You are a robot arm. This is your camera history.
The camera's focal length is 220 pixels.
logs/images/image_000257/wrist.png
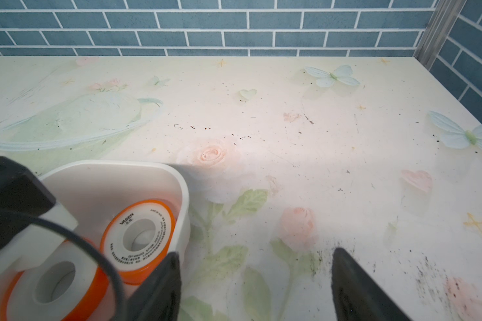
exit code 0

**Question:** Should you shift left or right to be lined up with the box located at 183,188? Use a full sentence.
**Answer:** Relative to the end effector, the box located at 183,188 falls on the left.

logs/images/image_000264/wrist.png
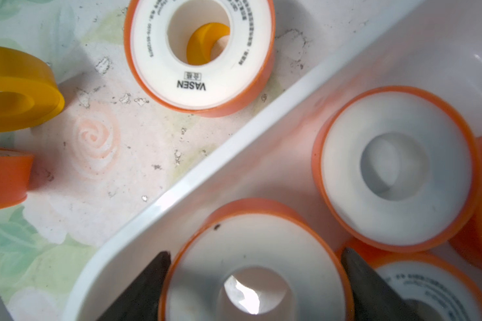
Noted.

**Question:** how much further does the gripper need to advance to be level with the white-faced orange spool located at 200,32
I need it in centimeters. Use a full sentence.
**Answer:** The approach depth from the fingertips to the white-faced orange spool located at 200,32 is about 7.6 cm.

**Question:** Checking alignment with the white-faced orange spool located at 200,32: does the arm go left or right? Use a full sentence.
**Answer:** To bring the tool in line with the white-faced orange spool located at 200,32, nudge it left.

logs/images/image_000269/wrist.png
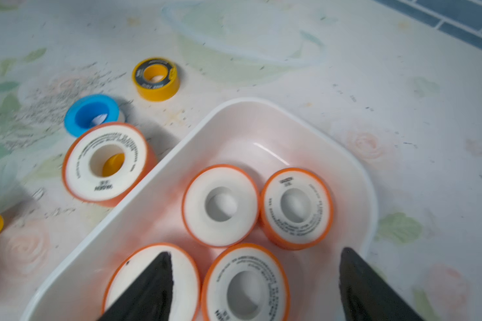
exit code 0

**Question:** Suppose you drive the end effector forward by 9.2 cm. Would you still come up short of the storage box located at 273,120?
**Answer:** yep

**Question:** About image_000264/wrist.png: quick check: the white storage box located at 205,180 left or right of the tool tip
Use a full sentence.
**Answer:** To line up with the white storage box located at 205,180, the gripper must shift left.

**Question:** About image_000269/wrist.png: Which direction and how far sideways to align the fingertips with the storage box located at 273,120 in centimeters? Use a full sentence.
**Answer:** The lateral shift required before the jaws line up with the storage box located at 273,120 is 2.3 cm right.

